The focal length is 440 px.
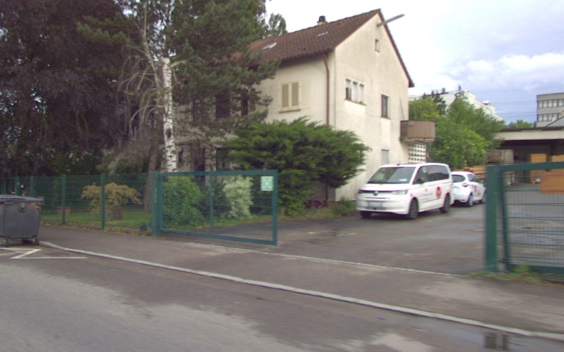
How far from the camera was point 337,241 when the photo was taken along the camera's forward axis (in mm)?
10653

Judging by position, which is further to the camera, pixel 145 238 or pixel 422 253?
pixel 145 238

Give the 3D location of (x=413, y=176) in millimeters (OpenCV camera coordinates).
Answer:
(4801, 10, 17028)

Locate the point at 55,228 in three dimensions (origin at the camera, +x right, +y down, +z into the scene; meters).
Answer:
(-7.54, 1.73, 14.09)

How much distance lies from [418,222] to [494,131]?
96.8ft

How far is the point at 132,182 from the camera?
85.8ft

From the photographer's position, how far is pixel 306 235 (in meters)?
11.5

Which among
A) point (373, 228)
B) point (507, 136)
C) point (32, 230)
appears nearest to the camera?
point (32, 230)

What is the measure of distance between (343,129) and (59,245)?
12744 millimetres

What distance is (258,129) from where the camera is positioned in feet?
51.8

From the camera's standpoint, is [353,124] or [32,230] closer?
[32,230]

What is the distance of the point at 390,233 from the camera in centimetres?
1192

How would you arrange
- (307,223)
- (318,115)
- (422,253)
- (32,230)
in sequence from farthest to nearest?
1. (318,115)
2. (307,223)
3. (32,230)
4. (422,253)

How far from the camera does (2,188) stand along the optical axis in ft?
57.5

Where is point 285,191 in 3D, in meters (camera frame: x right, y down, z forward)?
(0.09, 0.50, 15.08)

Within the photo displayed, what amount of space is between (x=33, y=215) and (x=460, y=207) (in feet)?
56.6

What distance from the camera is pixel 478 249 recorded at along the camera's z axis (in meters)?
9.31

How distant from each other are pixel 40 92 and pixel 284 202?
34.8 feet

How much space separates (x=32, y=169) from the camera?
56.2 ft

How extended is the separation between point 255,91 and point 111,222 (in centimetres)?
990

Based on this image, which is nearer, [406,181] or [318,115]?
[406,181]

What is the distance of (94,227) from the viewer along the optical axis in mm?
13537

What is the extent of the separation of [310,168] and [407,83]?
13213 mm
